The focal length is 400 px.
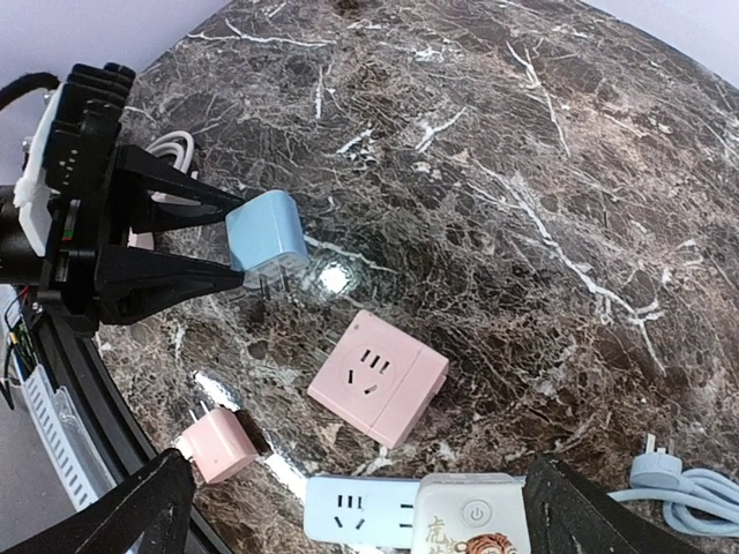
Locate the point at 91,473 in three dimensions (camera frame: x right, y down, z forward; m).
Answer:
(-0.248, 0.182, 0.280)

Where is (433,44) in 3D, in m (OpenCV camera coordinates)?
(0.084, -0.262, 0.387)

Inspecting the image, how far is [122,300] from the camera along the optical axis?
0.189 metres

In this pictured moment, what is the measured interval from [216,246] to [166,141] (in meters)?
0.177

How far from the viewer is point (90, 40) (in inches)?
17.28

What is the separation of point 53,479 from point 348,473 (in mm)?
315

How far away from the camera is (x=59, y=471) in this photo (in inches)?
11.30

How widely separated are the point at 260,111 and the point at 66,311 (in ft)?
1.038

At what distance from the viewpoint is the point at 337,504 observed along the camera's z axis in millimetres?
218

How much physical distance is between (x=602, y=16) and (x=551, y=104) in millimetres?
215

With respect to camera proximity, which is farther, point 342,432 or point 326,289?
point 326,289

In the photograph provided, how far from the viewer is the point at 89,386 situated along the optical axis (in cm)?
31.5

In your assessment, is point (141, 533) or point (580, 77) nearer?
point (141, 533)

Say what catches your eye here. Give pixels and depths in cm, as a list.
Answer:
- cube (379, 376): 21.2 cm
- white adapter block (473, 519): 15.1 cm
- power strip (352, 508): 21.5 cm
- plug (266, 237): 21.2 cm

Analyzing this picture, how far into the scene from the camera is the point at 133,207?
0.205 meters

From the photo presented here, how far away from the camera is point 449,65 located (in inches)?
14.51

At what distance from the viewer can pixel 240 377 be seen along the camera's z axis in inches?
11.42

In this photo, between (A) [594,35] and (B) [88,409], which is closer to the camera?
(B) [88,409]
